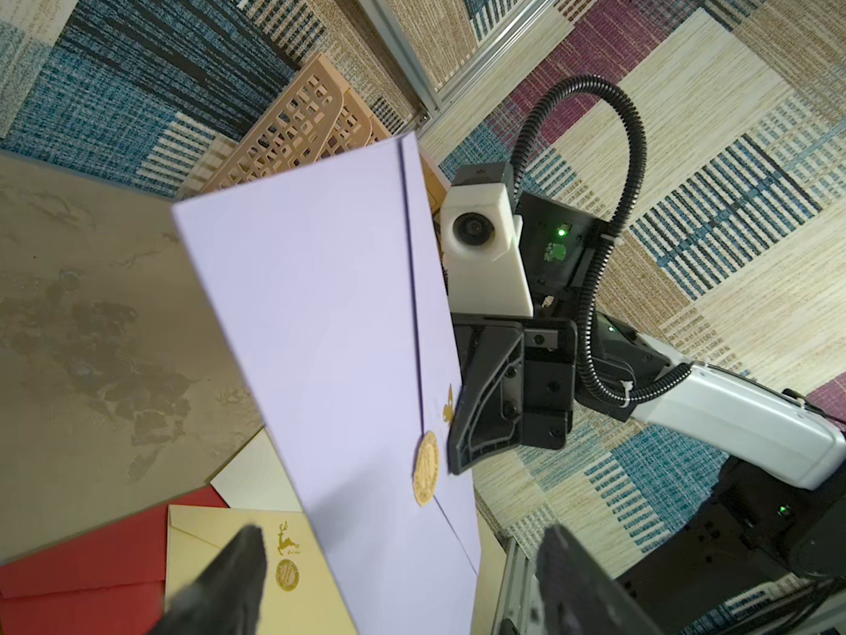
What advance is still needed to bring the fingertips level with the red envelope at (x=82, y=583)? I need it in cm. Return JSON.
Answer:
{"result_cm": 9.0}
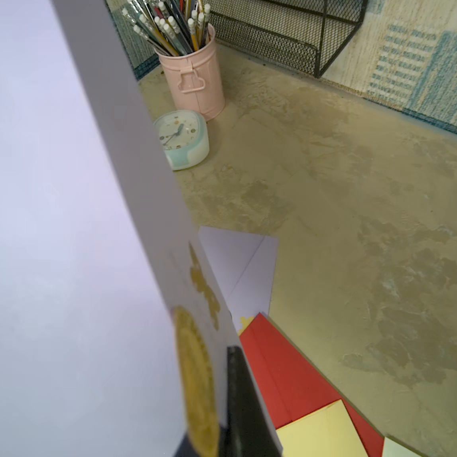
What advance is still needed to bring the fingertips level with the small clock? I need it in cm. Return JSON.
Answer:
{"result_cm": 36.2}
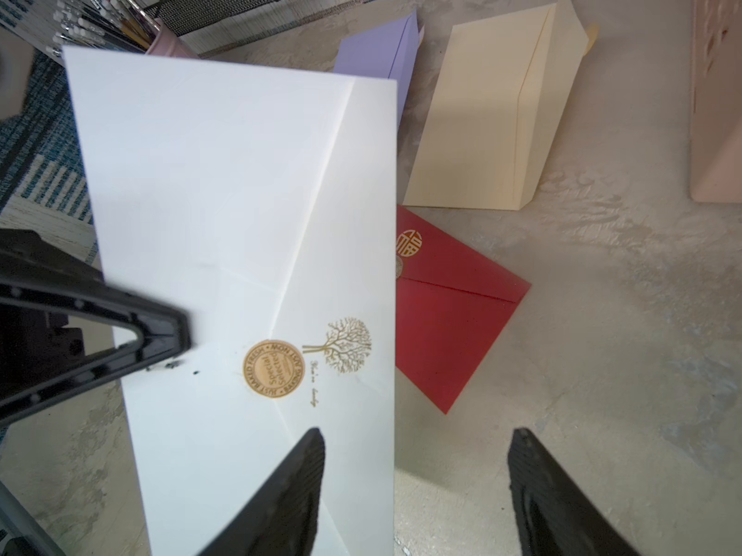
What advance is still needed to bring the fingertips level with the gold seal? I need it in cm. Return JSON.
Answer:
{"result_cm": 5.0}
